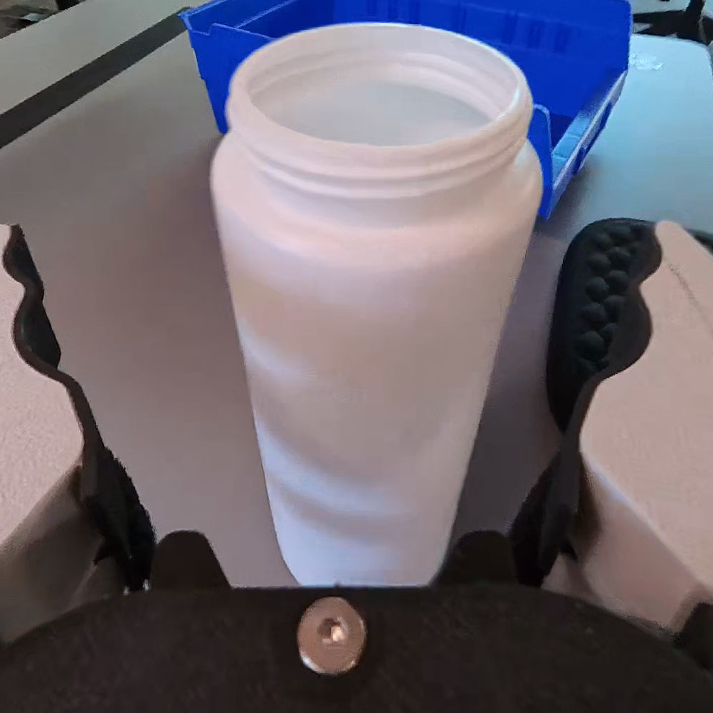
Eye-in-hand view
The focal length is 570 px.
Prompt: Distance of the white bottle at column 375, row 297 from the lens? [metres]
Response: 0.112 m

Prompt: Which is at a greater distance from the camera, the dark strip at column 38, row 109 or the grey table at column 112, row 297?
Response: The dark strip

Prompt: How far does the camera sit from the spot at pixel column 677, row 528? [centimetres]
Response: 6.8 cm

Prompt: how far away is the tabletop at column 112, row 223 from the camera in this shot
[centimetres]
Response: 38.7 cm

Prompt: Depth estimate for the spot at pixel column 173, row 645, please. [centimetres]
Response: 5.5 cm

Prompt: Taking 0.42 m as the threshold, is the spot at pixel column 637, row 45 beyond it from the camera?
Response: Yes

